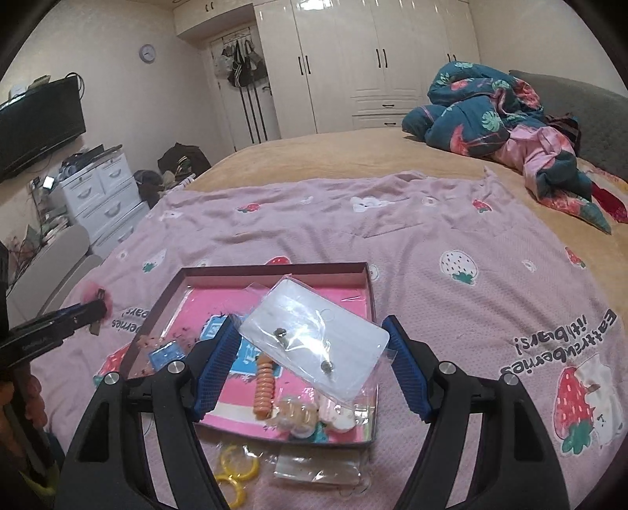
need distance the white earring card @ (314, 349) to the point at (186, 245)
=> Approximately 18.6 inches
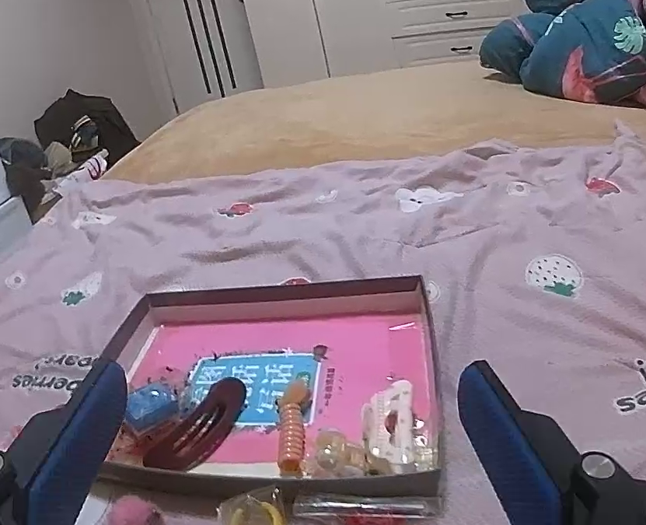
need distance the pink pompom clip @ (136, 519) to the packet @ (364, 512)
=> Approximately 6.0 inches
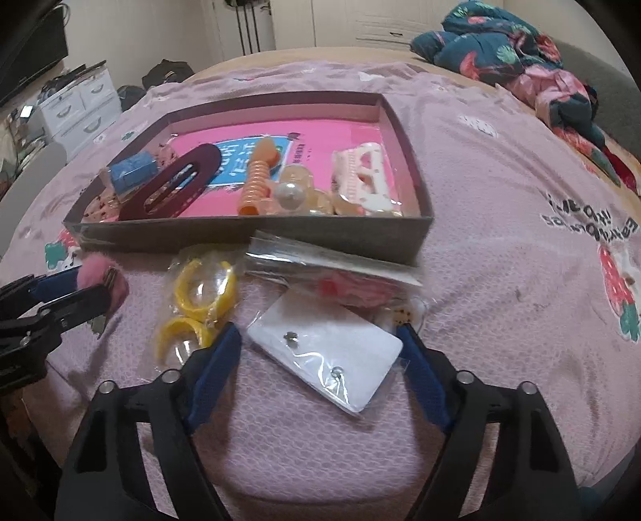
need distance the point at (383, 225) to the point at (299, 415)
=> Approximately 3.7 inches
